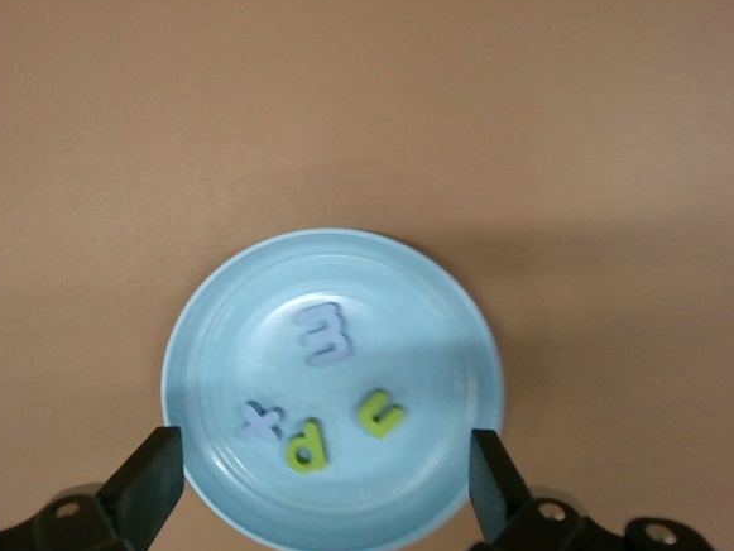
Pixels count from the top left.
Question: The spot at (234,374) and the spot at (326,197): distance in cm? Roughly is fine.
Answer: about 13 centimeters

Question: So how far away from us is the spot at (730,316) in this picture in cm? Roughly is fine.
Answer: about 31 centimeters

Question: Depth of the spot at (229,549) from the viewer in cm? Roughly is fine.
Answer: about 33 centimeters

Question: Please compute the straight-line distance between the spot at (730,316) and the spot at (177,51). In cm, please. Roughly is fine.
Answer: about 38 centimeters

Question: dist the spot at (229,549) to the spot at (351,401) in cm? Roughly is fine.
Answer: about 13 centimeters

